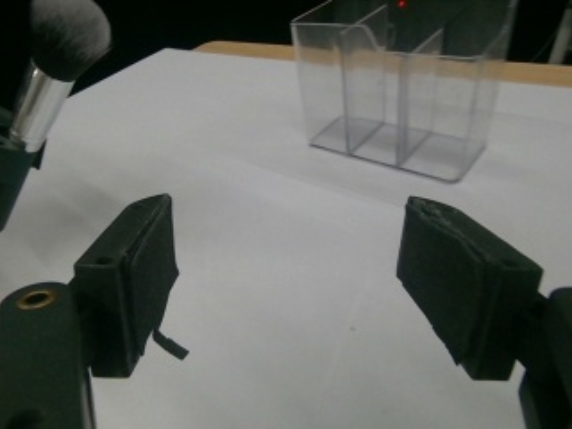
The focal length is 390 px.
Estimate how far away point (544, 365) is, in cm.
6.6
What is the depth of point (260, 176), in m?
0.315
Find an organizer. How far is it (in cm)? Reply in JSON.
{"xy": [401, 58], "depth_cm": 23.2}
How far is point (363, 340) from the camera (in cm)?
19.0
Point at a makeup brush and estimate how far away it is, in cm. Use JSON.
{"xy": [68, 22], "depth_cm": 16.9}
